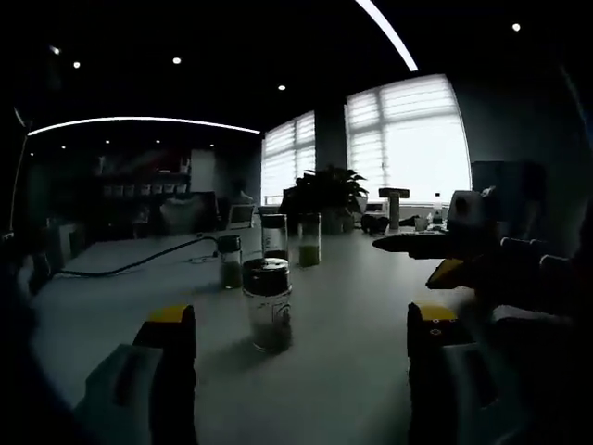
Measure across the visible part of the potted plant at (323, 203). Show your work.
Physical span ≈ 32.3 cm
Edge pixels: (321, 228), (326, 168)
Span in pixels = √((326 - 321)² + (228 - 168)²) = 60 px
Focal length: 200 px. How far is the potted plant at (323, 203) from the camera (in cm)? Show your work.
Depth = focal length · physical span / span in pixels = 200 · 32.3 / 60 = 107.7 cm
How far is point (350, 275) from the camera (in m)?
0.376
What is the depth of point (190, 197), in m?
1.079
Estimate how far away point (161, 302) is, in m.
0.222
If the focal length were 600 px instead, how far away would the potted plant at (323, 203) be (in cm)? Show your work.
Depth = focal length · physical span / span in pixels = 600 · 32.3 / 60 = 323.0 cm
